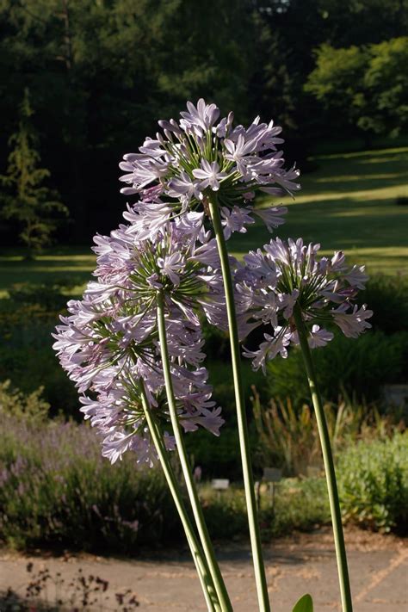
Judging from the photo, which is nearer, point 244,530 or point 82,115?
point 244,530

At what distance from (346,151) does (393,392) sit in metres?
45.6

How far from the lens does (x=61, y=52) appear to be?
1012 inches

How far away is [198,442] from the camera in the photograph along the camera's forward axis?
6.61 m

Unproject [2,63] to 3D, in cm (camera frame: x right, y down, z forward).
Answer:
(-533, -642, 2417)

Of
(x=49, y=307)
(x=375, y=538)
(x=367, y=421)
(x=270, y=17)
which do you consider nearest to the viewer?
(x=375, y=538)

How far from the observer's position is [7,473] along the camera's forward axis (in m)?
4.80

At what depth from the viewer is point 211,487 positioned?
5449 millimetres

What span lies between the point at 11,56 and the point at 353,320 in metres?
24.8

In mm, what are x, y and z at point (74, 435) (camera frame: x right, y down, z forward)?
(-738, 736, 5211)

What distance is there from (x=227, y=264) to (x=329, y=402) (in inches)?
242

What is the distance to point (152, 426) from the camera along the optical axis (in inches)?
44.0

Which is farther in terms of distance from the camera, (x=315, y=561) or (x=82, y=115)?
(x=82, y=115)

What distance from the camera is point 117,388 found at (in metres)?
1.20

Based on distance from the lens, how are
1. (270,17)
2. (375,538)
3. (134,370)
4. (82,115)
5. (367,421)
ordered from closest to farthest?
(134,370) → (375,538) → (367,421) → (82,115) → (270,17)

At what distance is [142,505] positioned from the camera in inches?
186

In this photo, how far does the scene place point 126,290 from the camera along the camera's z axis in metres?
1.13

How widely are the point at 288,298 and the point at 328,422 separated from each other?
18.4 ft

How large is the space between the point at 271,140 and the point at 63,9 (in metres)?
26.6

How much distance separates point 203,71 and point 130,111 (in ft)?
9.67

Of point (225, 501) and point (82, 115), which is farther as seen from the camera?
point (82, 115)

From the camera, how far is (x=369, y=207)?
35594 mm

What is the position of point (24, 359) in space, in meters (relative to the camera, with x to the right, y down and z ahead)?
(-1.71, 0.51, 8.72)
